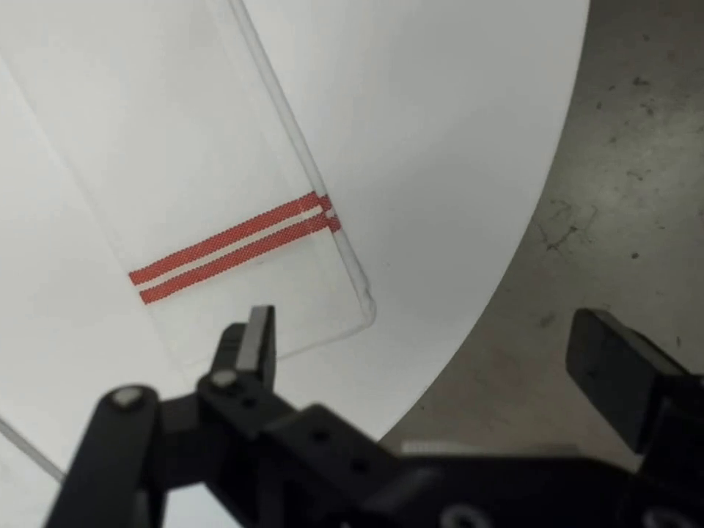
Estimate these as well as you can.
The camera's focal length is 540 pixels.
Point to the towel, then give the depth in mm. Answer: x=143, y=124, 318 mm
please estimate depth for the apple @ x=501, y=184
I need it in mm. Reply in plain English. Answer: The camera can't see the apple from here.
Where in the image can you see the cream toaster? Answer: This photo doesn't show any cream toaster.
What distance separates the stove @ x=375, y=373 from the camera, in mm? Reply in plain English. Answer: I don't see the stove anywhere in the frame.
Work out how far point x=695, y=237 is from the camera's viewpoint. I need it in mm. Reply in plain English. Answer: Somewhere near 1270 mm.
